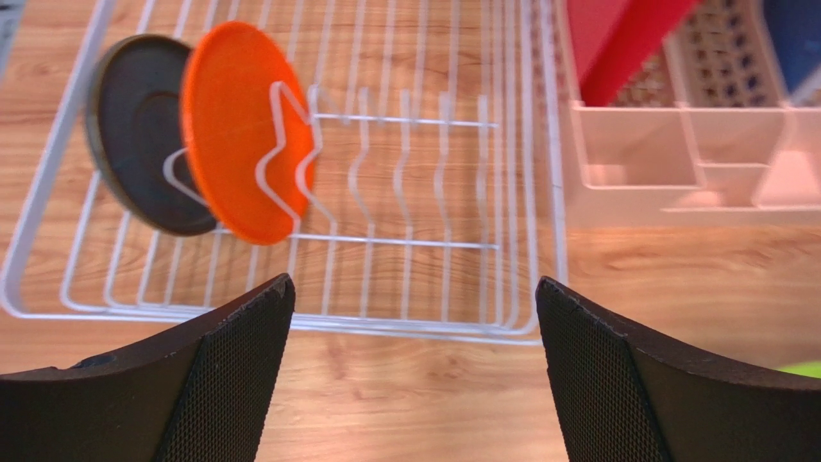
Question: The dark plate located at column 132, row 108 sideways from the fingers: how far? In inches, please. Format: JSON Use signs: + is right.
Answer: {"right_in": -7.1}

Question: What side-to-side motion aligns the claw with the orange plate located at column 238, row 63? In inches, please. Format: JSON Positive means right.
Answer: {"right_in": -4.6}

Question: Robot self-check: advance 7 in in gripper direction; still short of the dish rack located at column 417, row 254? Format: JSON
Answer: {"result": false}

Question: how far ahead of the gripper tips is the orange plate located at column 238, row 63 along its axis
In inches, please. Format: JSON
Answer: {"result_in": 6.8}

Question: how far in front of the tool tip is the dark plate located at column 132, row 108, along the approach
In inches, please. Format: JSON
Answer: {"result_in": 5.7}

